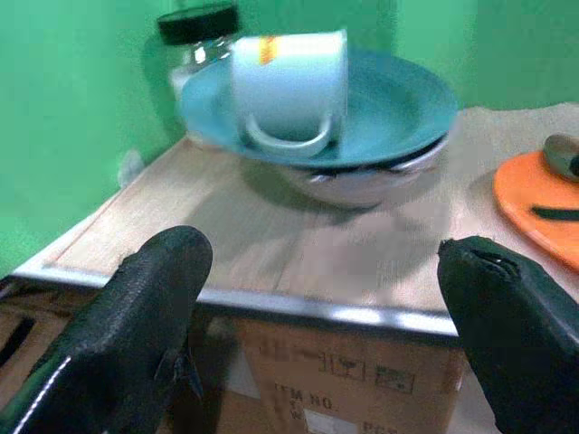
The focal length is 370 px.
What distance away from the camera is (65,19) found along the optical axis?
33.2 centimetres

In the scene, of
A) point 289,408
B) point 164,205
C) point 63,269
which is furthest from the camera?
point 289,408

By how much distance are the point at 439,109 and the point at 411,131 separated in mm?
27

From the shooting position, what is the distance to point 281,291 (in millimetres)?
265

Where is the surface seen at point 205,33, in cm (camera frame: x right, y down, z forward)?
(-8.8, -18.8, 37.3)

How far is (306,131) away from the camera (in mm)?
243

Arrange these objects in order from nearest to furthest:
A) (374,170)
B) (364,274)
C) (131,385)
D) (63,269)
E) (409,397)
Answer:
(131,385) < (374,170) < (364,274) < (63,269) < (409,397)

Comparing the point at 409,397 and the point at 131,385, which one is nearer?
the point at 131,385

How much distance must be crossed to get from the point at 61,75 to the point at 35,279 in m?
0.186

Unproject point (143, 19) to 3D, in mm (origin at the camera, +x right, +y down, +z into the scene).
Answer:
(-164, -219, 403)

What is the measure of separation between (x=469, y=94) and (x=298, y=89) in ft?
0.936

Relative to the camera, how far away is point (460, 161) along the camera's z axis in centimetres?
35.4

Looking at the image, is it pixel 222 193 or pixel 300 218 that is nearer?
pixel 300 218

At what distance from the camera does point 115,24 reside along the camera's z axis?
1.229ft

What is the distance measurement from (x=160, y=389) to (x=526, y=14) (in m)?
0.457

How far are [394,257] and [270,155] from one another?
0.121 metres

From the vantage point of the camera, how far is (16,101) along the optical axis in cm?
30.5

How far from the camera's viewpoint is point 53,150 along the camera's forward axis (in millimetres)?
337

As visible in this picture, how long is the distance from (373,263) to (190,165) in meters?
0.251

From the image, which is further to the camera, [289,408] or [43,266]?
[289,408]

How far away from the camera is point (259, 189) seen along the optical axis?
364mm

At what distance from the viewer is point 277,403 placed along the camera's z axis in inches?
26.69

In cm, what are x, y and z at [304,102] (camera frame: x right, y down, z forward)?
(0.8, -7.4, 23.6)
